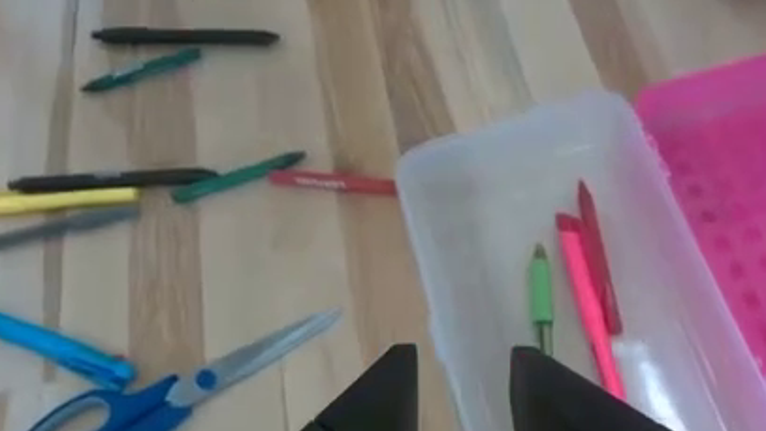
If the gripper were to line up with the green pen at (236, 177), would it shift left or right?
left
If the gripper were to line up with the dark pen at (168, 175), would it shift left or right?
left
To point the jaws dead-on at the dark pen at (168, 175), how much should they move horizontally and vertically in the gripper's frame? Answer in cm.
left by 16.3 cm, down by 2.7 cm
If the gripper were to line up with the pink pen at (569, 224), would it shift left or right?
right
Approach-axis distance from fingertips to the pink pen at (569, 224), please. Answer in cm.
22.2 cm
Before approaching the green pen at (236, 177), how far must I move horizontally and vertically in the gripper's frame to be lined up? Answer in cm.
left by 11.8 cm, down by 2.7 cm
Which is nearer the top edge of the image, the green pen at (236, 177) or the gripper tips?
the green pen at (236, 177)
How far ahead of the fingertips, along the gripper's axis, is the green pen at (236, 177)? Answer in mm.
281 mm
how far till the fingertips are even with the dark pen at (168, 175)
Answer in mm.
286 mm
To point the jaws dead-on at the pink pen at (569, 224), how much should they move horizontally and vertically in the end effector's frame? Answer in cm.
right by 7.7 cm, down by 4.0 cm
